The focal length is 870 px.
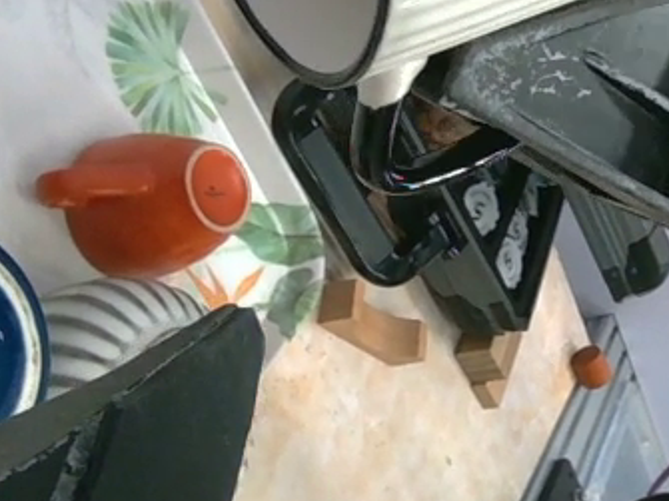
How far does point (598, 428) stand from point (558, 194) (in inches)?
9.75

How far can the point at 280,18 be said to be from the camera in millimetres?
180

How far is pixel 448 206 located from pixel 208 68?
16.6 centimetres

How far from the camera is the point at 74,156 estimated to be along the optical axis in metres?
0.386

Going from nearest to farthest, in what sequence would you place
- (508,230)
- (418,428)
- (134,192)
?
1. (134,192)
2. (418,428)
3. (508,230)

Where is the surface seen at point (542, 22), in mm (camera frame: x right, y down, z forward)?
(44, -49, 179)

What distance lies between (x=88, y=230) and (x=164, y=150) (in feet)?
0.147

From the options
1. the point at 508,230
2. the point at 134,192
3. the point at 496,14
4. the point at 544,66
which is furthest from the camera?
the point at 508,230

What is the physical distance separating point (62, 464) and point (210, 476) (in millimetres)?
42

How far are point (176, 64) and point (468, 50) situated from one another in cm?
29.5

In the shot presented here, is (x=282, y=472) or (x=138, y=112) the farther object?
(x=282, y=472)

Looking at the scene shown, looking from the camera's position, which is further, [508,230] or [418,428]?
[508,230]

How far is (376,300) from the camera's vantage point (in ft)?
1.792

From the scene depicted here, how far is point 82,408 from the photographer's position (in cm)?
10.4

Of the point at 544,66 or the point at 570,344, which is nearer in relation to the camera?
the point at 544,66

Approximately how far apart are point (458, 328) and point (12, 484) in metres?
0.557

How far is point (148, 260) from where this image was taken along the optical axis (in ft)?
1.221

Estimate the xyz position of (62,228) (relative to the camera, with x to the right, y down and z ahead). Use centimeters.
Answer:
(-10.8, -1.0, 37.7)

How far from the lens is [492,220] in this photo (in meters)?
0.578

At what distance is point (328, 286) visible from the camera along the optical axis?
1.666ft

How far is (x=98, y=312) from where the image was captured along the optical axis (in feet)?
0.988

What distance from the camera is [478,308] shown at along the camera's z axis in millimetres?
578

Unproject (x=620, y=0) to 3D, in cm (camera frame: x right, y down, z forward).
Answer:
(6.4, -5.7, 18.6)
